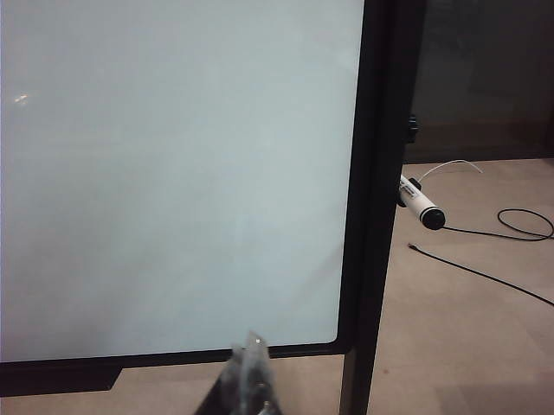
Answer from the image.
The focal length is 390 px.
Query: Need depth of the spot at (286, 86) from the camera. Use a full sentence.
Result: The z-distance from the camera to the spot at (286, 86) is 27.5 cm.
Query: camera to the spot at (499, 169) distance pls
Use a full sentence.
Result: Seen from the camera, the spot at (499, 169) lies at a depth of 240.7 cm.
Query: Okay, how far behind the spot at (101, 332) does the spot at (488, 101) sit? Use a full sentence.
Result: Depth-wise, the spot at (488, 101) exceeds the spot at (101, 332) by 193.3 cm.
Query: How far is the spot at (101, 332) to the spot at (99, 152)? Use a full sentence.
Result: Going straight from the spot at (101, 332) to the spot at (99, 152) covers 17.8 cm.
Query: how far away is the spot at (205, 234) from the camera in this shot
Use a full sentence.
Result: Measured from the camera, the spot at (205, 234) is 32.6 cm away.
Query: distance the spot at (286, 86) and the spot at (221, 346)
Use a full sentence.
Result: Taking depth into account, the spot at (286, 86) and the spot at (221, 346) are 25.3 cm apart.
Query: how far between the spot at (499, 169) and the spot at (488, 101)
Use a full sentence.
Result: The spot at (499, 169) and the spot at (488, 101) sit about 41.6 cm from each other.
Query: Does the gap between the lens and the spot at (221, 346) exceed 70 cm? Write 1 for yes and 0 for no.
Result: 0
